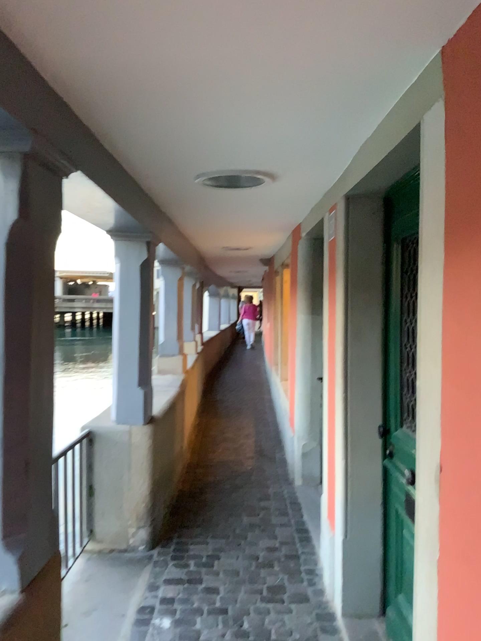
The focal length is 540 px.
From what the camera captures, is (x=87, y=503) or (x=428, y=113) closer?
(x=428, y=113)

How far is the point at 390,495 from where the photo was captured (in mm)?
2314

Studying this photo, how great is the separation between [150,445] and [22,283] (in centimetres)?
214

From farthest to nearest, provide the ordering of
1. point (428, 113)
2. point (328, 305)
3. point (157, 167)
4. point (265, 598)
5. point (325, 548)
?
point (328, 305) > point (325, 548) > point (265, 598) > point (157, 167) > point (428, 113)

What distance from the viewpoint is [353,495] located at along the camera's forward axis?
2.44 meters

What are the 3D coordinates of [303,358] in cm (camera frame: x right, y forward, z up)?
(51, 429, -36)

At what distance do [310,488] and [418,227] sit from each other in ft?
9.67

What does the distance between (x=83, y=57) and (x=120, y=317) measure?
6.78ft

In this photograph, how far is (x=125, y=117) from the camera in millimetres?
1668

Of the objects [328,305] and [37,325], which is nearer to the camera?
[37,325]

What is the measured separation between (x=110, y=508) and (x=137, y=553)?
0.30m

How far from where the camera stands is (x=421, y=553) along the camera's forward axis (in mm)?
1392

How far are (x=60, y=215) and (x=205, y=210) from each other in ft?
3.47

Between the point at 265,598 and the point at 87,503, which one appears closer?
the point at 265,598

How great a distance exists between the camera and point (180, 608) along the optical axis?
2.54 meters

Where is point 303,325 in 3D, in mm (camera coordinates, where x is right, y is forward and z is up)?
(511, 4309, -97)

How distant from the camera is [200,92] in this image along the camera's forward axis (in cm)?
147

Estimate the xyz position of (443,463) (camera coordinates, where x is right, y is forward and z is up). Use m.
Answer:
(0.41, 1.07, -0.30)

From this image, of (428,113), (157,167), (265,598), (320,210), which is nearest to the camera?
(428,113)

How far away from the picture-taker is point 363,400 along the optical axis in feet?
7.93

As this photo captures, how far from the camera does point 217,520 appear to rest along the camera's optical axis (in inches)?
137

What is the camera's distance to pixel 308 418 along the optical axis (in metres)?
4.20

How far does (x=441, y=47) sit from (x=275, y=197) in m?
1.99
